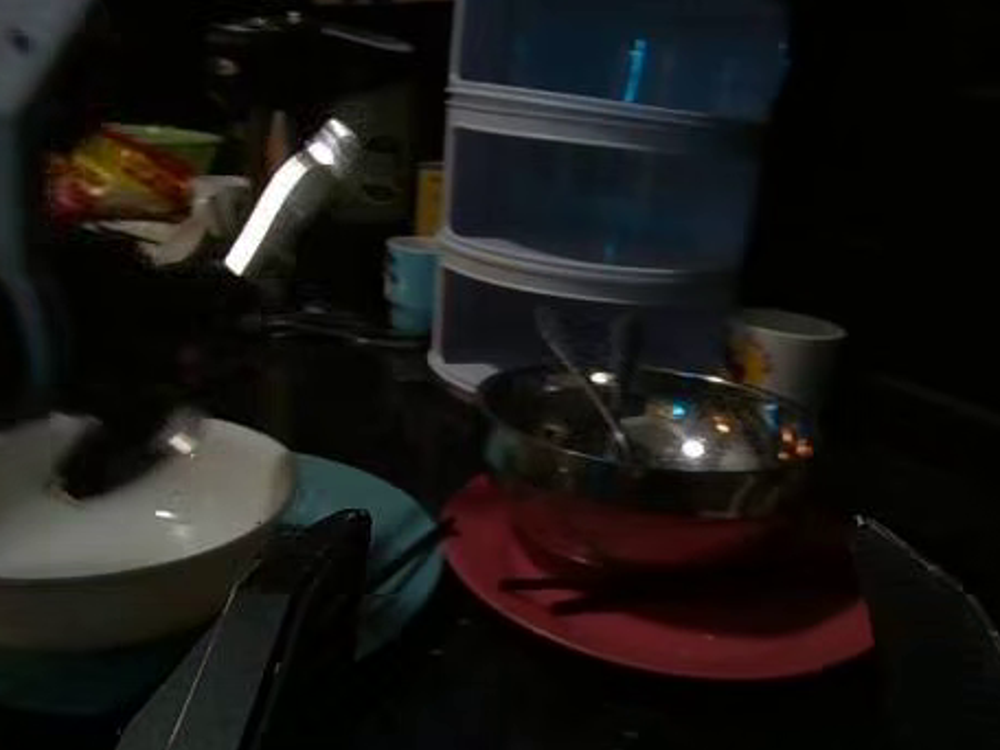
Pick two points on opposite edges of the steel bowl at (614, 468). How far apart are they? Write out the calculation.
Real span: about 13.7 cm
Edge pixels: (490, 466), (806, 472)
Span in pixels = sqrt((806 - 490)^2 + (472 - 466)^2) = 316 px
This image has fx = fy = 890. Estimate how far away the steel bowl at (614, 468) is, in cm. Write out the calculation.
Depth = focal length * real span / span in pixels = 890 * 13.7 / 316 = 38.6 cm
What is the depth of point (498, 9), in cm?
57.6
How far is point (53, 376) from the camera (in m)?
0.249
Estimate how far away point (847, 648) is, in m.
0.357
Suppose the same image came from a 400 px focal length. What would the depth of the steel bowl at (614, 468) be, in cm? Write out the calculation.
Depth = focal length * real span / span in pixels = 400 * 13.7 / 316 = 17.3 cm
